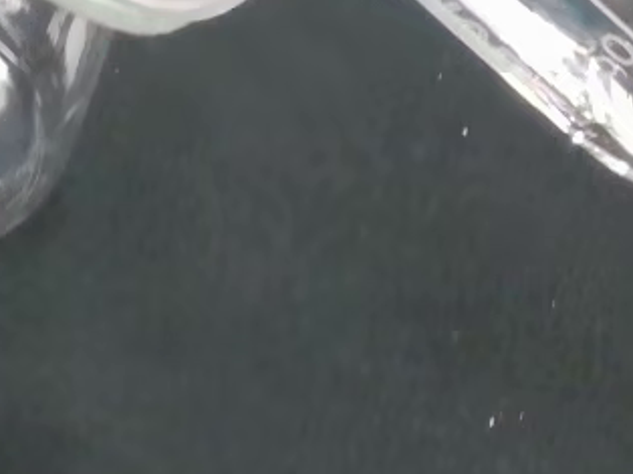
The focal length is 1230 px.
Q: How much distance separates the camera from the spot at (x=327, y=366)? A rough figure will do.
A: about 254mm
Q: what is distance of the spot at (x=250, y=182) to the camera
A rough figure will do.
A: about 267mm
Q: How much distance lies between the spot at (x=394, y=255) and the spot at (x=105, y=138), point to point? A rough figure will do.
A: about 67mm
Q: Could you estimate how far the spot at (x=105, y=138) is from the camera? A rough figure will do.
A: about 260mm
